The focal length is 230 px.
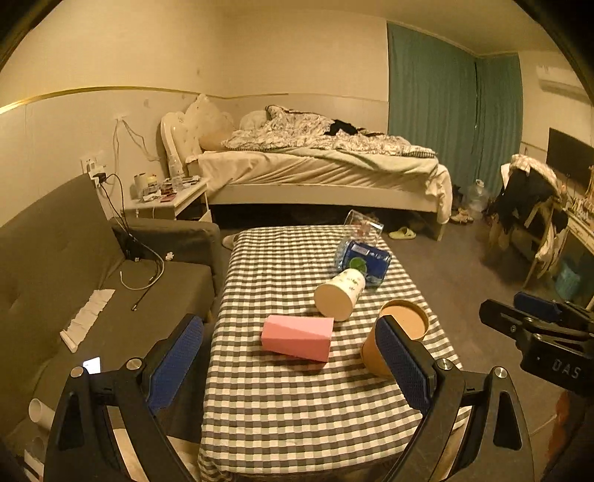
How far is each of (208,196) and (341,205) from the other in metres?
1.010

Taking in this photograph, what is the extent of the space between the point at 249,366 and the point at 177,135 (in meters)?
1.598

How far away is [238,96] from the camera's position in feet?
7.710

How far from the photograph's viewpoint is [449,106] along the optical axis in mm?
2152

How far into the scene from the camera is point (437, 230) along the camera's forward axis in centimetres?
158.6

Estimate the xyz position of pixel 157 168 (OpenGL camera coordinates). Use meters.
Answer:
(-0.907, 0.593, -1.320)

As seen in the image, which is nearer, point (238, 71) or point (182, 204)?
point (182, 204)

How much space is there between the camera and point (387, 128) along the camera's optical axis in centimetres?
247.0

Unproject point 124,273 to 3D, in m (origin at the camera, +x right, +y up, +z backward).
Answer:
(-0.688, -0.084, -0.778)

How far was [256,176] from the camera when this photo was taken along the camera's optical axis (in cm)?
145.2

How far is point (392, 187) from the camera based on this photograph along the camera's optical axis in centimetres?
141.2

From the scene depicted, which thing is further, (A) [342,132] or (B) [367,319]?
(A) [342,132]

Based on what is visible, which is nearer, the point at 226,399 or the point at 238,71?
the point at 226,399

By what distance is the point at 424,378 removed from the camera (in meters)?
0.061

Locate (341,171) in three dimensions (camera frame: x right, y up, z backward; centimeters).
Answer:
(34.4, 53.8, -139.8)

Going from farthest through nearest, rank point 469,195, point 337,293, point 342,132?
point 469,195 > point 342,132 > point 337,293

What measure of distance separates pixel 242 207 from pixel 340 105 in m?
1.860

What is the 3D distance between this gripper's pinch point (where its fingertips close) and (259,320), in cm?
25.9

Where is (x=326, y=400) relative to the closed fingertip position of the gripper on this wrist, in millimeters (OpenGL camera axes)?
(50, -158, -122)

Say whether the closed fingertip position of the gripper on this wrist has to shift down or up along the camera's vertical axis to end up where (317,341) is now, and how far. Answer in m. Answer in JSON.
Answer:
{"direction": "down", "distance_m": 0.078}

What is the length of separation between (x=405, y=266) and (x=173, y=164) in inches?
66.24

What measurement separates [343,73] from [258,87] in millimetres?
1077

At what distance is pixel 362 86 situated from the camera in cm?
219.6

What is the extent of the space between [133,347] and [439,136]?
12.393ft

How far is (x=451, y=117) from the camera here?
2229 millimetres

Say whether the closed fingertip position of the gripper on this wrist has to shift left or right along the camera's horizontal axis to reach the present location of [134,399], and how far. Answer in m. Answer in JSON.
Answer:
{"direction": "left", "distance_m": 0.048}

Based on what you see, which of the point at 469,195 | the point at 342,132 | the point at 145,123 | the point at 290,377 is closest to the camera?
the point at 290,377
